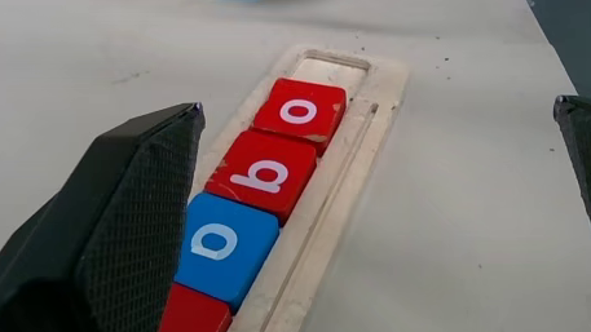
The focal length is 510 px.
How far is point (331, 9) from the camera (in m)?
0.259
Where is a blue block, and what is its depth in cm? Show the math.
Position in the image: (229, 239)
Endpoints: (196, 289), (241, 205)
Apparent size = √((241 - 196)² + (289 - 205)²) = 95 px
True size ≈ 2.8 cm
Depth = focal length · true size / apparent size = 510 · 2.8 / 95 = 15.0 cm
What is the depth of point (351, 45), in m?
0.236
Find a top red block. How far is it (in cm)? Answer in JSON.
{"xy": [304, 110], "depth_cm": 18.9}
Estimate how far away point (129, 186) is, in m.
0.067
